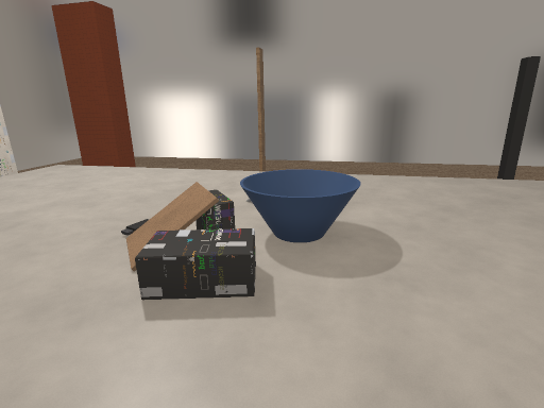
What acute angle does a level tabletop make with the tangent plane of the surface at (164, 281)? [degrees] 90
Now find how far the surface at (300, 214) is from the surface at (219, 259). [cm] 12
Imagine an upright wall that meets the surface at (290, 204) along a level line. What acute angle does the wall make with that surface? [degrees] 30
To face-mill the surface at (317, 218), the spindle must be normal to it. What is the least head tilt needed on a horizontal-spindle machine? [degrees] 31
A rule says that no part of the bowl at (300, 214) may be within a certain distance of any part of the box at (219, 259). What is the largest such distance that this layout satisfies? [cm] 4
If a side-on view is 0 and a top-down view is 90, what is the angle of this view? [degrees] 17
